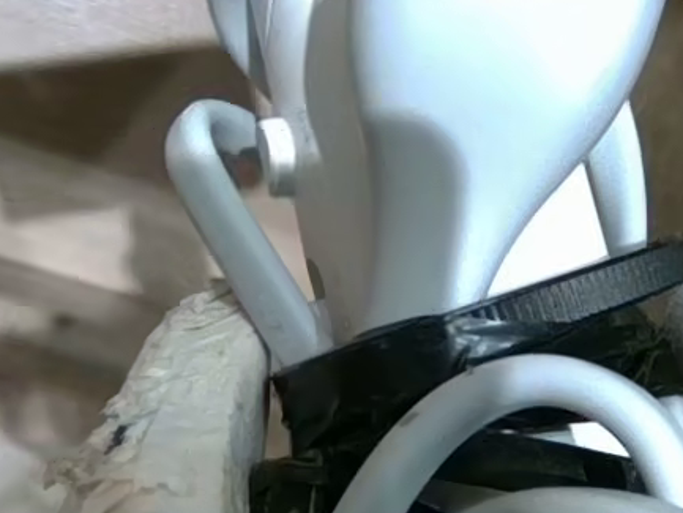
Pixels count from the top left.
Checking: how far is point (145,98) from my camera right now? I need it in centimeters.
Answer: 54.8
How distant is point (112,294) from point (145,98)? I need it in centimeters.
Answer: 10.4
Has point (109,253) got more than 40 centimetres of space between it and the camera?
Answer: yes
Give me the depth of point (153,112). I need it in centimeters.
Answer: 54.8
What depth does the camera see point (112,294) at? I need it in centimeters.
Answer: 54.7
